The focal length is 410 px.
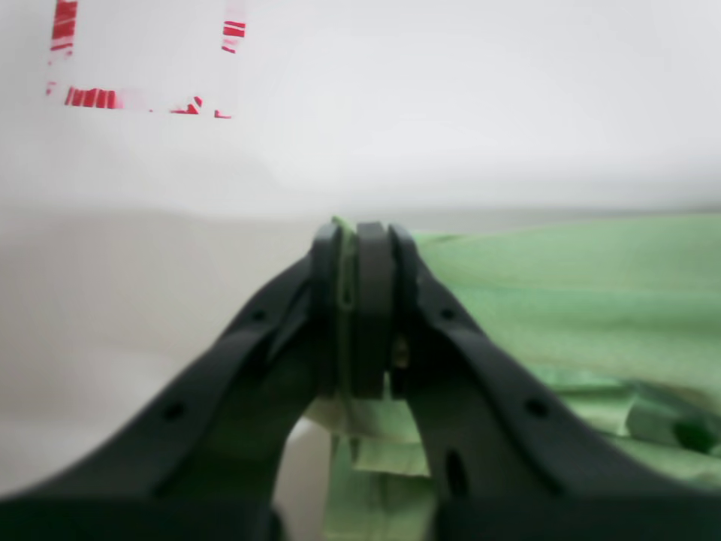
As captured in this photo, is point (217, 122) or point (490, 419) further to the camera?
point (217, 122)

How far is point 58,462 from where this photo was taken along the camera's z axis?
16.9cm

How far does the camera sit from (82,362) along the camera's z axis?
17.5 centimetres

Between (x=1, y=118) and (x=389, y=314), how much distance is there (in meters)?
0.204

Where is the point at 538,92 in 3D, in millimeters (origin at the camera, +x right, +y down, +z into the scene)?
(76, -76, 174)

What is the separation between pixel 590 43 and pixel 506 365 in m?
0.170

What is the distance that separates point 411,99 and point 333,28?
0.046 meters

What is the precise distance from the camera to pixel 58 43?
7.10 inches

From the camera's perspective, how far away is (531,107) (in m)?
0.174

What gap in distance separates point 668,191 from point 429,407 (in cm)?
14.8

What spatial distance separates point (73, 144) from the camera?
179 millimetres

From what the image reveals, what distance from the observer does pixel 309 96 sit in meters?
0.180

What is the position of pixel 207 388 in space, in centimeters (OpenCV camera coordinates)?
(-2.4, 1.9, 6.5)

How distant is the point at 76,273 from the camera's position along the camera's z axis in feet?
0.586

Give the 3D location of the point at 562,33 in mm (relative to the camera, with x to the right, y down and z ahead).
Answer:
(87, -102, 175)

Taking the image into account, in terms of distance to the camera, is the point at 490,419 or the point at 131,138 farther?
the point at 131,138

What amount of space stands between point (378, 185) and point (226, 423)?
131mm

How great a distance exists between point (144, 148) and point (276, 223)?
0.067m

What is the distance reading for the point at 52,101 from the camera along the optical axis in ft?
0.590

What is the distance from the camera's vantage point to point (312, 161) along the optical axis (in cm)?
18.1
